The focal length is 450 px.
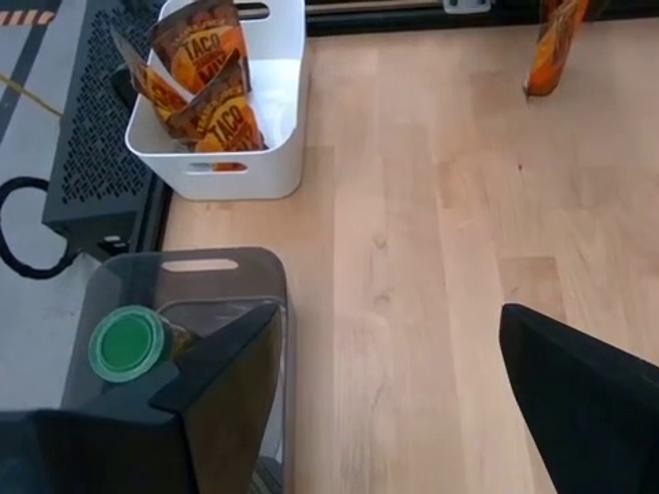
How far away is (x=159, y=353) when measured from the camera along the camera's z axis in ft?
0.837

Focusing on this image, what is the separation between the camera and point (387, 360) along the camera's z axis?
348mm

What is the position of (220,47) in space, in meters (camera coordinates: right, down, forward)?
(-0.095, -0.175, 0.395)

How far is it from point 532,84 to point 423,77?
0.109 m

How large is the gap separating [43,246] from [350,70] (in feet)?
4.150

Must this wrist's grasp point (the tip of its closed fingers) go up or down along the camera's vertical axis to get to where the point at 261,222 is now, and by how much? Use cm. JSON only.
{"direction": "up", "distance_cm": 4.2}

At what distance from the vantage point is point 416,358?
34.5 centimetres

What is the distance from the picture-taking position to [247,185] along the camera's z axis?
0.397 metres

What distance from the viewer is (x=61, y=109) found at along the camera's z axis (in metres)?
1.647

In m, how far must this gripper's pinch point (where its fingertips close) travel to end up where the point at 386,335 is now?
0.255

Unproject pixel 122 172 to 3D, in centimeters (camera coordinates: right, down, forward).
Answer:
(-36.4, -13.2, 80.4)

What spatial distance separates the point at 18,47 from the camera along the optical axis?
1.817 metres

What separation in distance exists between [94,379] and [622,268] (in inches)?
16.14

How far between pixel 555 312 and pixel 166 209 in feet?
1.166

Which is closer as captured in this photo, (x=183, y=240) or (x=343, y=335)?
(x=343, y=335)

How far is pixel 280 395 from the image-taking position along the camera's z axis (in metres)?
0.343

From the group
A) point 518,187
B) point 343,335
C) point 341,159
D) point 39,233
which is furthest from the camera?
point 39,233

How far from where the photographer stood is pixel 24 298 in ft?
4.417

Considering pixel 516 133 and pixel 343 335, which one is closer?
pixel 343 335

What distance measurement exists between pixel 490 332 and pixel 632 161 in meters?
0.220

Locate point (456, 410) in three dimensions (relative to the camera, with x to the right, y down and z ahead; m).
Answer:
(0.095, 0.123, 0.325)

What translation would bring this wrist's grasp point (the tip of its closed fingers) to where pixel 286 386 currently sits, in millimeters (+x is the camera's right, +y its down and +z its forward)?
(-48, 86, 231)

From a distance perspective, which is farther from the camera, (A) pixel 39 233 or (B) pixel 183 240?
(A) pixel 39 233

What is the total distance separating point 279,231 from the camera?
1.338 ft

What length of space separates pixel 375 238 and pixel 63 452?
36.3 centimetres

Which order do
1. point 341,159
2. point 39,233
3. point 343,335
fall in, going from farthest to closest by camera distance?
point 39,233 → point 341,159 → point 343,335

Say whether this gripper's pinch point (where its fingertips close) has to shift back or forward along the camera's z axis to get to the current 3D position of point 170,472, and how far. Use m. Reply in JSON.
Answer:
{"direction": "back", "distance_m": 0.054}
